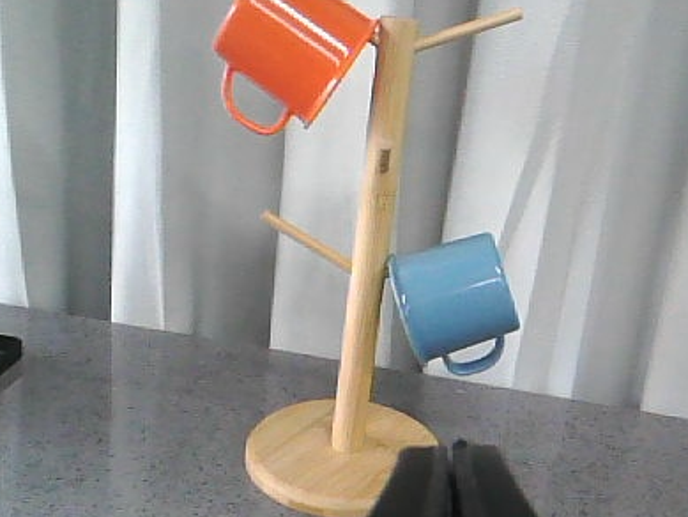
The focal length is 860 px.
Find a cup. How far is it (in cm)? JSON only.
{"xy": [455, 301], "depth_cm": 51.8}
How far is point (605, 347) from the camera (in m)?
0.717
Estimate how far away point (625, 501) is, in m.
0.586
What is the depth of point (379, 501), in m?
0.096
